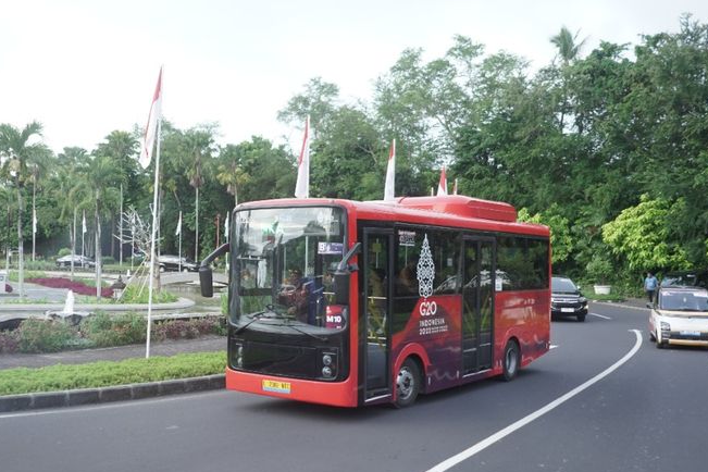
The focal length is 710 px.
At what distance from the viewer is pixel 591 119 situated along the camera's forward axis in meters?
49.8

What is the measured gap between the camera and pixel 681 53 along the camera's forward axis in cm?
4000

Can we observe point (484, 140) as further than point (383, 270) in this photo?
Yes

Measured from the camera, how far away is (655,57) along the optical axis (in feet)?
135

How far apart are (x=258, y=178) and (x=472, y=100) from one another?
22310mm

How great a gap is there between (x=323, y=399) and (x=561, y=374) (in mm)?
6813

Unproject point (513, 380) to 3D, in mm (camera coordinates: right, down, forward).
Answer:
(2992, 2696, 13270)

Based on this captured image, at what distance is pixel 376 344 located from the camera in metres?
9.36

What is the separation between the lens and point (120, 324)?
15.9 metres

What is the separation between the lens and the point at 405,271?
9.96m

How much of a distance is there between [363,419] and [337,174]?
5400 cm

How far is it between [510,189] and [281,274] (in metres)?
44.9

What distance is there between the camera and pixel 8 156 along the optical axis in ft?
102

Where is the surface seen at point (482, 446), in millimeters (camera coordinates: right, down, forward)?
(1442, 2364, 7970)

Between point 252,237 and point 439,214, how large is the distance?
3.09 meters

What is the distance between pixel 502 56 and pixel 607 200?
19.1 metres

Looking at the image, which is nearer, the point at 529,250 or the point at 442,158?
the point at 529,250

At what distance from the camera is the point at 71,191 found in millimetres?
54389

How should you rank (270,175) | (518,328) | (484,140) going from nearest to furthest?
(518,328)
(484,140)
(270,175)

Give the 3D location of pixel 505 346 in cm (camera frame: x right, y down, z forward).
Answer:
(274, 200, 1287)

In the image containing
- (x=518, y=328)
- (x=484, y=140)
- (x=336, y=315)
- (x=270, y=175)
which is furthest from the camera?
(x=270, y=175)

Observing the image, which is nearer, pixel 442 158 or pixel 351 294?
pixel 351 294

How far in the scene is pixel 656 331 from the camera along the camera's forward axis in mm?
19039
